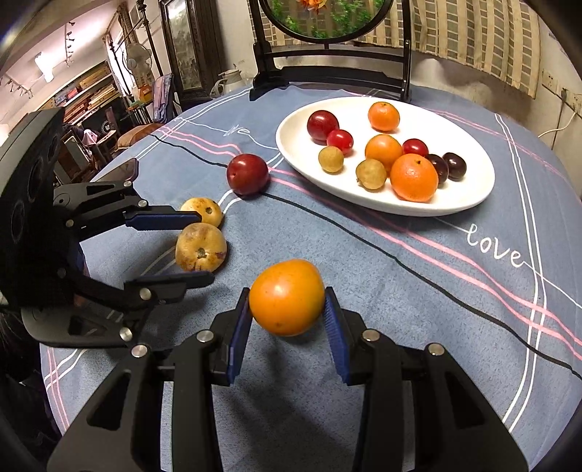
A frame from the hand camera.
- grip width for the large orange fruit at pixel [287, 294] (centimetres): 3.7
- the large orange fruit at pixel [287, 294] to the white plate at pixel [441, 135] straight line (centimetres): 29.8
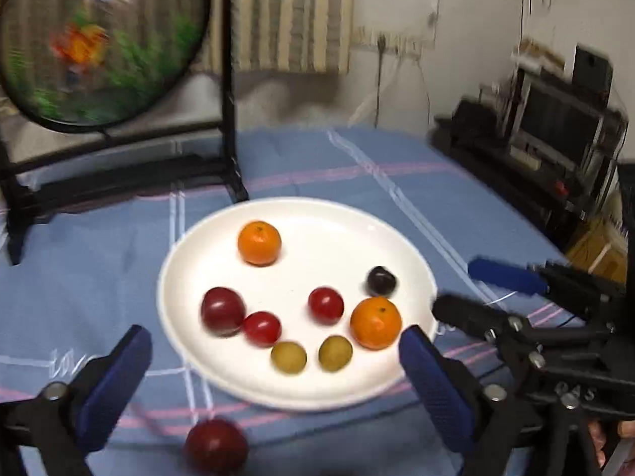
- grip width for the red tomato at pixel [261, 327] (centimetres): 3.0
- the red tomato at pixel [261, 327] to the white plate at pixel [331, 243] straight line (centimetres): 15.1
